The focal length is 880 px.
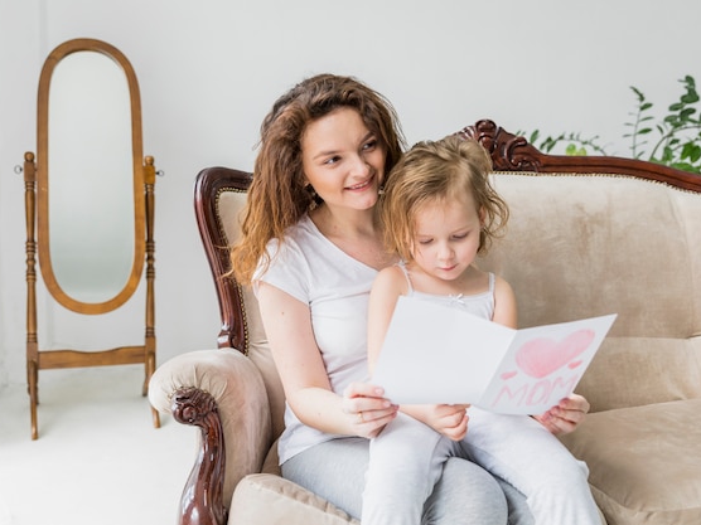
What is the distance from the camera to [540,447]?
4.56ft

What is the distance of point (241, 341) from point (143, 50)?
7.26 feet

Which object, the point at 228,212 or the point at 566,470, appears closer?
the point at 566,470

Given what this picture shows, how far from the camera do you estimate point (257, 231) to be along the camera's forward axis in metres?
1.65

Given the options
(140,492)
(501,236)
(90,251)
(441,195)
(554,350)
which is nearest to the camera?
(554,350)

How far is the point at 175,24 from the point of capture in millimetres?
3699

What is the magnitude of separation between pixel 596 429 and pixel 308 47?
2422 mm

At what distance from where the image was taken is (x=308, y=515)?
1434 mm

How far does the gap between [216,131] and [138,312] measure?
86cm

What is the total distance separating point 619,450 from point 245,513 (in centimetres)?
73

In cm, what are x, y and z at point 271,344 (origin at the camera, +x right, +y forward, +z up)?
(-14, 159, -15)

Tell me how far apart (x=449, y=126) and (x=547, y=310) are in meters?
2.00

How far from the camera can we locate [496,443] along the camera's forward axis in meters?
1.44

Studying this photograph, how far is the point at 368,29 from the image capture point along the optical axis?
12.4 feet

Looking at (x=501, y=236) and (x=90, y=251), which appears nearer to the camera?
(x=501, y=236)

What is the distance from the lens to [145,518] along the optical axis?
7.93ft

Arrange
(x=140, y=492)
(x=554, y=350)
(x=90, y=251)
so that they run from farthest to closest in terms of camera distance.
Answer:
1. (x=90, y=251)
2. (x=140, y=492)
3. (x=554, y=350)

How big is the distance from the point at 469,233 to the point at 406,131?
2.37 meters

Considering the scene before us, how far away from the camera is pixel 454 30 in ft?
12.6

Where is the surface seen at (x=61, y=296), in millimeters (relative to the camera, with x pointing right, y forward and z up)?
(-1089, 3294, -128)

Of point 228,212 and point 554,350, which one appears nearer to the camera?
point 554,350

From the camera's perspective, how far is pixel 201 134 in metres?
3.76

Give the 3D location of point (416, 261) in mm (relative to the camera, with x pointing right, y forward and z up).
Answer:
(120, 1601, 2)
